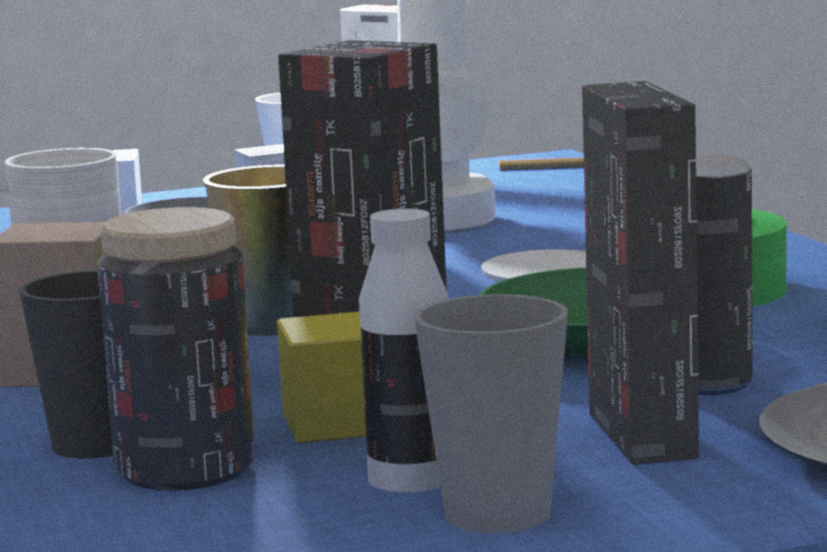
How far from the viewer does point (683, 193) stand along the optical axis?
1.03 meters

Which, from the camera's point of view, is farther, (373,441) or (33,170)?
(33,170)

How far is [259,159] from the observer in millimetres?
1738

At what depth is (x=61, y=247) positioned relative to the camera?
123.0 cm

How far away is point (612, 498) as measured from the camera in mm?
1013

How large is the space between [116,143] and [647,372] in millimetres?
3456

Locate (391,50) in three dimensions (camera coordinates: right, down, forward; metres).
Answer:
(-0.013, -0.135, 1.210)

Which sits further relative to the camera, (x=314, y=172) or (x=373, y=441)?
(x=314, y=172)

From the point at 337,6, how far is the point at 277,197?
313.2 cm

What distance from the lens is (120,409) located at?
1.05 metres

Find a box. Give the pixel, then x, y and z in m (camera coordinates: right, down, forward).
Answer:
(356, 160), at (-0.034, -0.068, 1.200)

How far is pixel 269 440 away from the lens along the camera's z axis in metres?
1.13

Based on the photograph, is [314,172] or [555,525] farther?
[314,172]

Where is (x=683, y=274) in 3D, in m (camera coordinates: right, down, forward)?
(0.139, -0.001, 1.041)

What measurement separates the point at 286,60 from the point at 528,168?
0.70m

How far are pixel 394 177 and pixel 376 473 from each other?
23.6 centimetres

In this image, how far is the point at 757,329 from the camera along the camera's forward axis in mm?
1312

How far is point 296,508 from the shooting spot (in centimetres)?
101.8
